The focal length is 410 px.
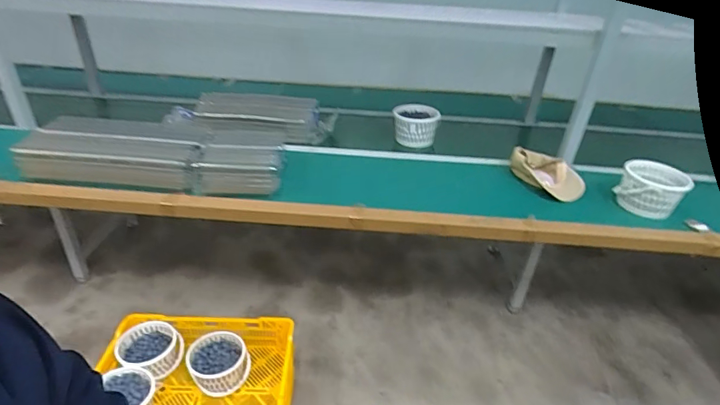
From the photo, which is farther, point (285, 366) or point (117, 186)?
point (285, 366)

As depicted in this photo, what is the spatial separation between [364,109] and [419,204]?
0.53 metres

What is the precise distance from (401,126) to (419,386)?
3.208 ft

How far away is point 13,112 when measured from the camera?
152.3 centimetres

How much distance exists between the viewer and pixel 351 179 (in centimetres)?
160.6

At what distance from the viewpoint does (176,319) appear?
57.29 inches

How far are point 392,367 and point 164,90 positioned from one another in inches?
67.27

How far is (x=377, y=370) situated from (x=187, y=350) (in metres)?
0.70

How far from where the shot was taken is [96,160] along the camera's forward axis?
120.3 centimetres

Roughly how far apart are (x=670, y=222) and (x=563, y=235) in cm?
38.9

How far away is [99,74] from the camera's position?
2.02 meters

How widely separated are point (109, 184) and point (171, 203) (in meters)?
0.19

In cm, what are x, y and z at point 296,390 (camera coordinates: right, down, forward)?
(-23.9, 70.6, 155.5)

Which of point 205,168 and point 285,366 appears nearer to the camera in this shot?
point 205,168

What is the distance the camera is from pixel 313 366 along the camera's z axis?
165.7 centimetres

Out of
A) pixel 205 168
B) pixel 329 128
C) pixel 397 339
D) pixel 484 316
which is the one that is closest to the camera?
pixel 205 168

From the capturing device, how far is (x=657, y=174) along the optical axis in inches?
52.87

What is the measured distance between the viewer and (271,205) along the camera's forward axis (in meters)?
1.21

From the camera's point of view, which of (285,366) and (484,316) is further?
(484,316)

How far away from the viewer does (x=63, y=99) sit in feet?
6.13

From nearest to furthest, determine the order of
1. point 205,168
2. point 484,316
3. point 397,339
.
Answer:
point 205,168, point 397,339, point 484,316

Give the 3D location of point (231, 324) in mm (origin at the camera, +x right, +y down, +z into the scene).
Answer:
(-452, 428, 1447)

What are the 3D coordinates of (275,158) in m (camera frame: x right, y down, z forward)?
(-0.249, -0.129, 1.220)
